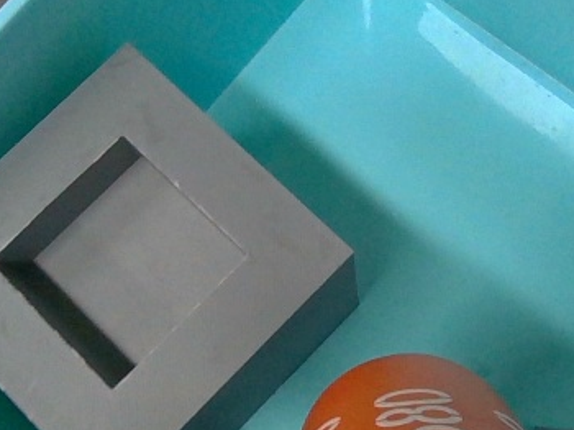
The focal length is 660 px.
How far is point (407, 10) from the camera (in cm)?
26.8
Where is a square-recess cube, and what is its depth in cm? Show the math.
Pixel: (130, 276)
Edges: (10, 395), (258, 166)
Size in pixels = sqrt((258 - 10)^2 + (395 - 166)^2) = 338 px
Actual size ≈ 8.8 cm
Depth = focal length * actual size / size in pixels = 660 * 8.8 / 338 = 17.2 cm
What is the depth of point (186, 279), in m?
0.182
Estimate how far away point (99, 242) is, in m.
0.188
